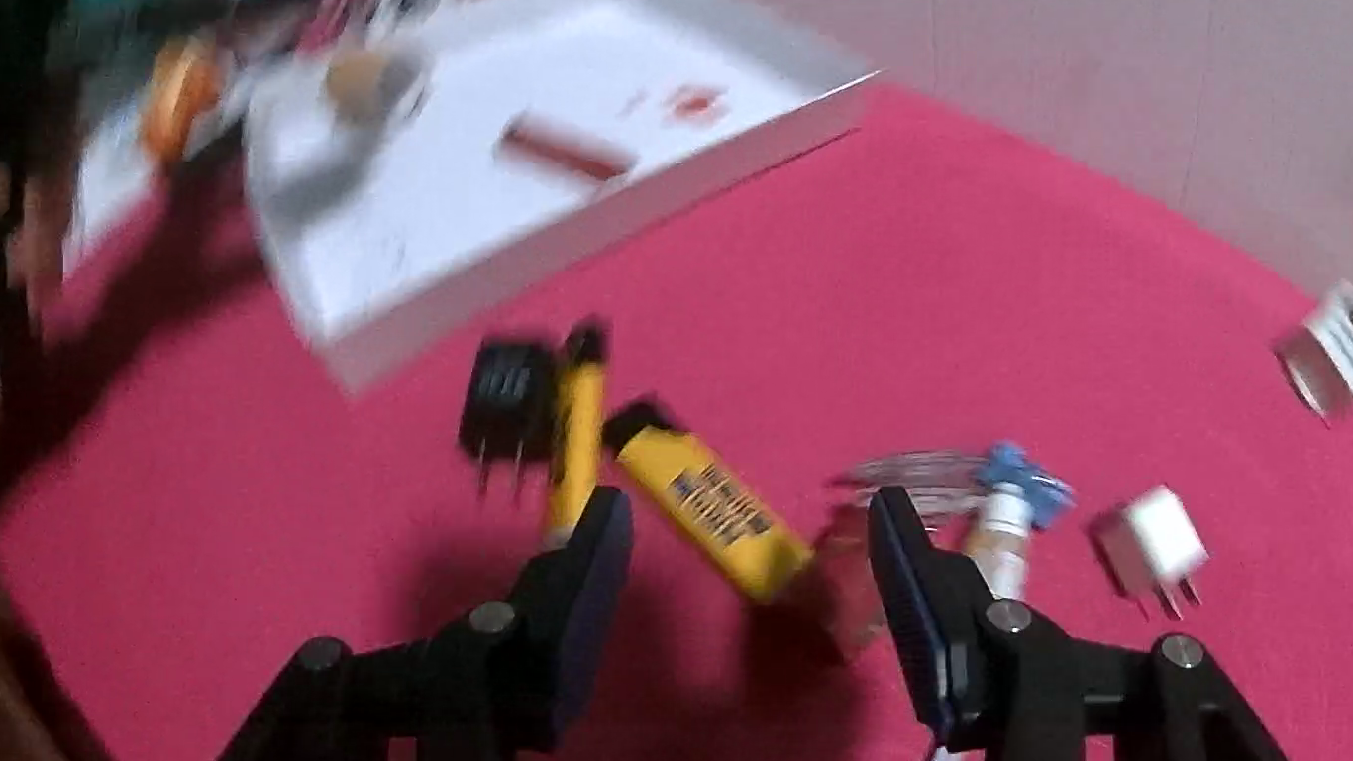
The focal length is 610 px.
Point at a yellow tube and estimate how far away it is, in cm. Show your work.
Location: (675, 468)
Opposite edges: (677, 524), (730, 471)
Apparent size = √((730 - 677)² + (524 - 471)²) = 75 px
True size ≈ 2.3 cm
Distance = focal length · true size / apparent size = 610 · 2.3 / 75 = 18.7 cm
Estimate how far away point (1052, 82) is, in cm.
32.4
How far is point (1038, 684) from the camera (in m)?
0.06
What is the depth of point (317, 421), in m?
0.19
